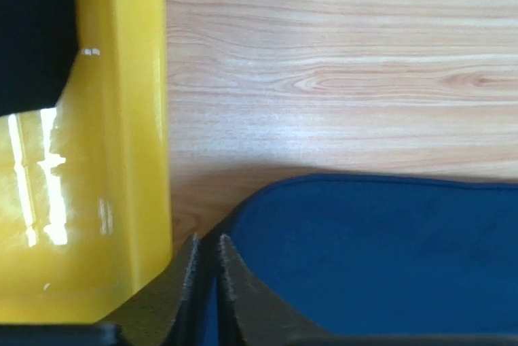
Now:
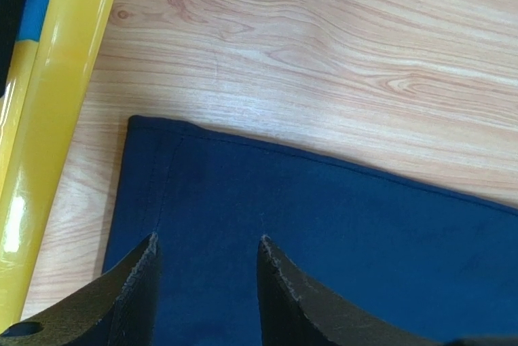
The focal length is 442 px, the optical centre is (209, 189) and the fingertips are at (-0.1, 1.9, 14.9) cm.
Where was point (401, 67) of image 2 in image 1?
[304, 67]
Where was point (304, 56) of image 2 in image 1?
[200, 75]
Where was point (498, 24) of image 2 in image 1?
[396, 7]
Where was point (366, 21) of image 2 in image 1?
[257, 31]
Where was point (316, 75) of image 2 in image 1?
[217, 91]
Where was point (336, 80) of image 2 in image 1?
[239, 92]
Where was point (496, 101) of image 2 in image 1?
[415, 81]
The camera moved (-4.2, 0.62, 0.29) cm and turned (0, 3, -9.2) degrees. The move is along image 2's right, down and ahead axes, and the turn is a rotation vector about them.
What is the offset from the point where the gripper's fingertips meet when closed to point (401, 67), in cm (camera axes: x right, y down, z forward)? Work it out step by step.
Same point in image 1: (304, 67)
Lens distortion: small
Without the rotation = (304, 67) rotated by (0, -3, 9.2) degrees = (298, 83)
Shift in x = 298 − 401 = -103 px
Pixels from centre = 298 − 209 = 89 px
Depth = (focal length × move right − pixels from centre × move ahead) ÷ shift = (442 × (-4.2) − 89 × 0.29) ÷ (-103) = (-1856.4 − 25.81) ÷ (-103) = -1882.21 ÷ (-103) = 18.3 cm
Right of the camera = (x − centre x) × depth ÷ focal length = (401 − 209) × 18.3 ÷ 442 = 7.9 cm
Down from the camera = (y − centre y) × depth ÷ focal length = (67 − 189) × 18.3 ÷ 442 = -5.1 cm
From the fingertips = (right, down, depth) − fingertips = (7.9, -5.1, 18.3) − (-0.1, 1.9, 14.9) = (8.0, -7.0, 3.4) cm
Would closing now pinch that exact spot? no
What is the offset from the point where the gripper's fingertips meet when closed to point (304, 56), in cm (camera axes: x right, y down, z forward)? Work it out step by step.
Same point in image 1: (200, 75)
Lens distortion: small
Without the rotation = (200, 75) rotated by (0, -3, 9.2) degrees = (195, 73)
Shift in x = 195 − 304 = -109 px
Pixels from centre = 195 − 209 = -14 px
Depth = (focal length × move right − pixels from centre × move ahead) ÷ shift = (442 × (-4.2) − (-14) × 0.29) ÷ (-109) = (-1856.4 − (-4.06)) ÷ (-109) = -1852.34 ÷ (-109) = 17.0 cm
Right of the camera = (x − centre x) × depth ÷ focal length = (304 − 209) × 17.0 ÷ 442 = 3.7 cm
Down from the camera = (y − centre y) × depth ÷ focal length = (56 − 189) × 17.0 ÷ 442 = -5.1 cm
From the fingertips = (right, down, depth) − fingertips = (3.7, -5.1, 17.0) − (-0.1, 1.9, 14.9) = (3.8, -7.0, 2.1) cm
Would closing now pinch that exact spot? no
